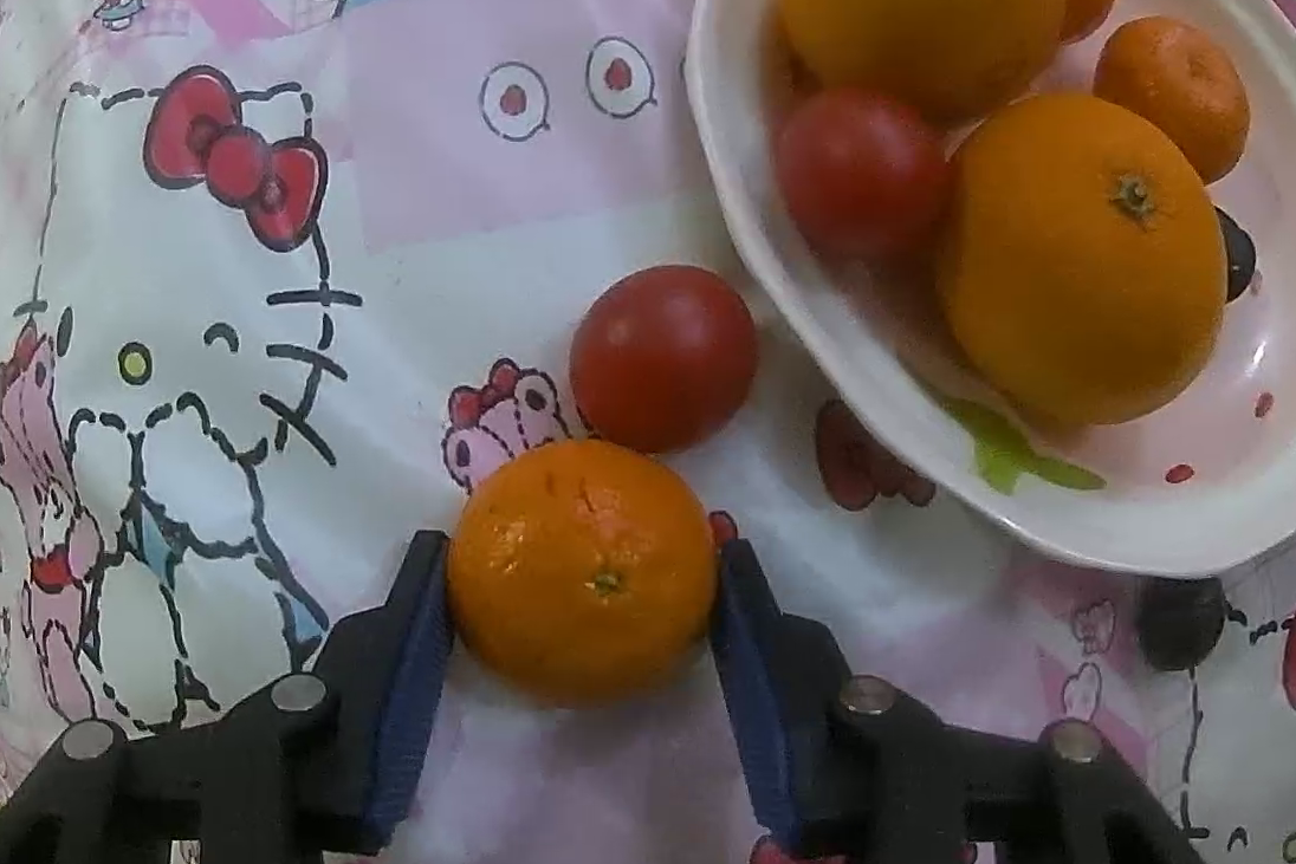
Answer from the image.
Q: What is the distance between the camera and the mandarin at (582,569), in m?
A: About 0.098 m
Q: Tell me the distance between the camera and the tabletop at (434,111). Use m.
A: About 0.140 m
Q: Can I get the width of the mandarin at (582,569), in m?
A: About 0.040 m
